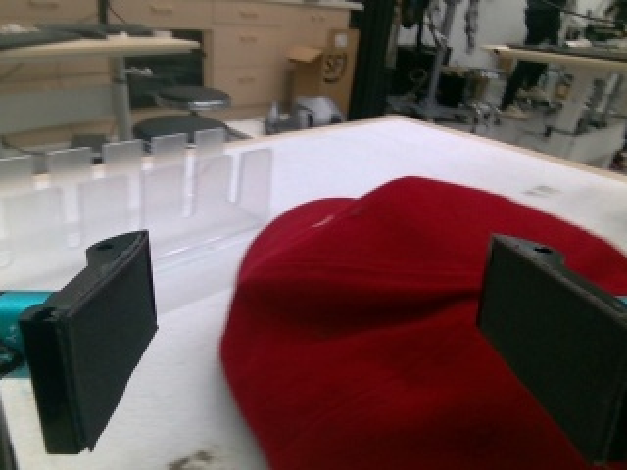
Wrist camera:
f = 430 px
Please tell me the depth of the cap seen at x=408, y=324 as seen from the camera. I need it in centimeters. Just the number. 14.7
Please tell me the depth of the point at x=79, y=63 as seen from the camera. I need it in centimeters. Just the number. 214.0
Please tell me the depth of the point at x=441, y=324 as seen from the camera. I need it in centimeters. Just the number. 13.8
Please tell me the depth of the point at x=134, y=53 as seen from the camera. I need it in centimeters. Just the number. 143.3
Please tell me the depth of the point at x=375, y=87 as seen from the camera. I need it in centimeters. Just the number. 187.1
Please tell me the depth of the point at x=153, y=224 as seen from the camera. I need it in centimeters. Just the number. 27.7
